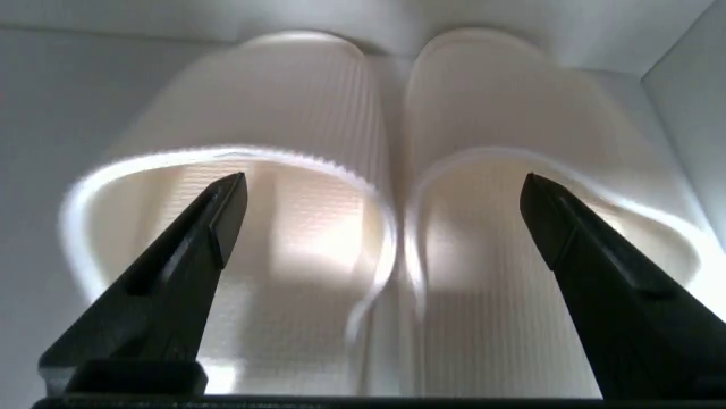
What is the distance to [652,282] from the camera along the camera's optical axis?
0.08 metres

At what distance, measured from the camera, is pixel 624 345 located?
0.252ft

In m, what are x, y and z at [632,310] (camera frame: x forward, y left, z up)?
(0.074, -0.055, -0.022)

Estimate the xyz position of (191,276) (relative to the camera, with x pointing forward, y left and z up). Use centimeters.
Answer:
(8.5, 4.0, -1.7)

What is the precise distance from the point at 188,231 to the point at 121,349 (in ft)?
0.11

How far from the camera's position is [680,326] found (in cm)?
6.9

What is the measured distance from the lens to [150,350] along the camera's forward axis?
0.221 feet

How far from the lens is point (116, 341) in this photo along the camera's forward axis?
6.5 cm

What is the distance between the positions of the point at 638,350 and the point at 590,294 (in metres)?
0.01

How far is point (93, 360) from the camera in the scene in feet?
0.20

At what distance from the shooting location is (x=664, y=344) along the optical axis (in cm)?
6.7

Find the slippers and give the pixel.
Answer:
(306, 135)

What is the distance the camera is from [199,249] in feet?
0.29
